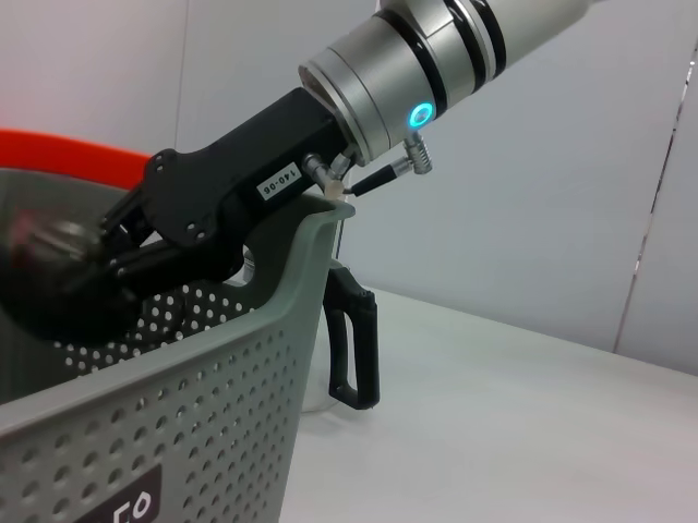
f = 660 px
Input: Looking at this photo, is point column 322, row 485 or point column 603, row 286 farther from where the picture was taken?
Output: point column 603, row 286
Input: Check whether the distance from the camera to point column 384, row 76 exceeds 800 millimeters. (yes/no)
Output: no
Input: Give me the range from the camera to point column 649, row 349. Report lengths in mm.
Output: ~827 millimeters
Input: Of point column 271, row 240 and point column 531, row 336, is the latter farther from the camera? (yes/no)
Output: yes
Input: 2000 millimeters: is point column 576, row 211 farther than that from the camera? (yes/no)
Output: no
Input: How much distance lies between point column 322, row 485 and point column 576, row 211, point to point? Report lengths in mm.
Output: ~542 millimeters
